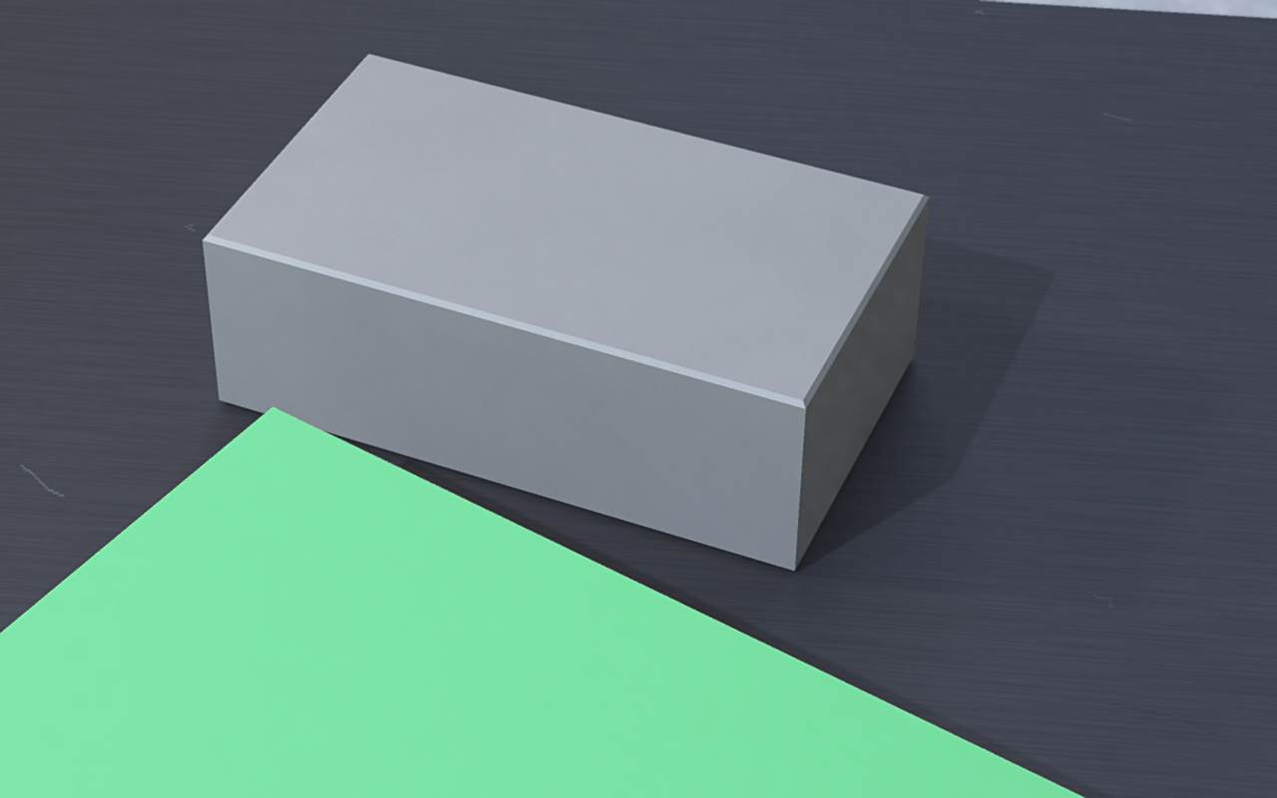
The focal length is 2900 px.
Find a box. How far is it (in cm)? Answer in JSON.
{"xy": [571, 304], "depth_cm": 46.0}
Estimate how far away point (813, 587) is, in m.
0.463
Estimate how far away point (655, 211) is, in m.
0.479
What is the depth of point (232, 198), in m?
0.541
